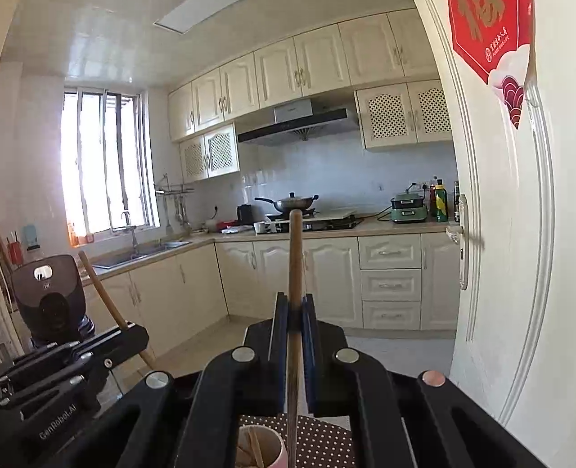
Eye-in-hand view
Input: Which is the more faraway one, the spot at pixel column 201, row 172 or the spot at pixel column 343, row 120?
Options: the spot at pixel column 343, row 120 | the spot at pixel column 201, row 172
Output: the spot at pixel column 201, row 172
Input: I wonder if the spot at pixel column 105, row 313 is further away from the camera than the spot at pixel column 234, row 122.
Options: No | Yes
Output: No
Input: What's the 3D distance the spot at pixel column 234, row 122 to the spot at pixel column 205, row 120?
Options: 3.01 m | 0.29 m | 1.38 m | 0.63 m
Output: 0.29 m
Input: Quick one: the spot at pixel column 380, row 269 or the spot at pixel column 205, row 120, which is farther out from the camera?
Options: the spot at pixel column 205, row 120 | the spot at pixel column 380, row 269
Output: the spot at pixel column 205, row 120
